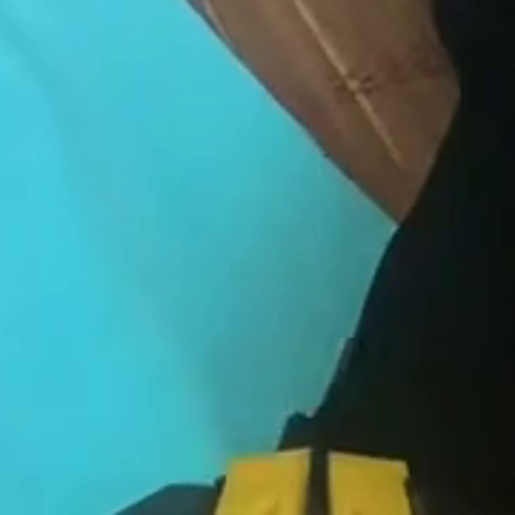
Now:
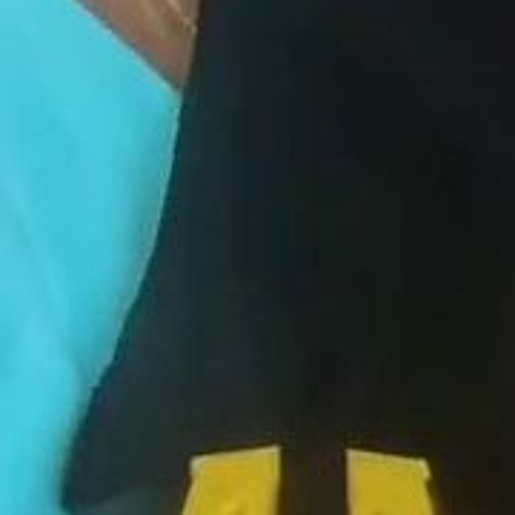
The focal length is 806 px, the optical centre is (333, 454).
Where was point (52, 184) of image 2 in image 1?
[207, 271]
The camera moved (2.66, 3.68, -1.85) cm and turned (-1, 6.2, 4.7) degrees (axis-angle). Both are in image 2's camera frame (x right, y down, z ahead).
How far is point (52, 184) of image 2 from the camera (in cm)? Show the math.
Match in image 1: (207, 271)
Lens distortion: too large to triangulate
Depth ≈ 27.1 cm
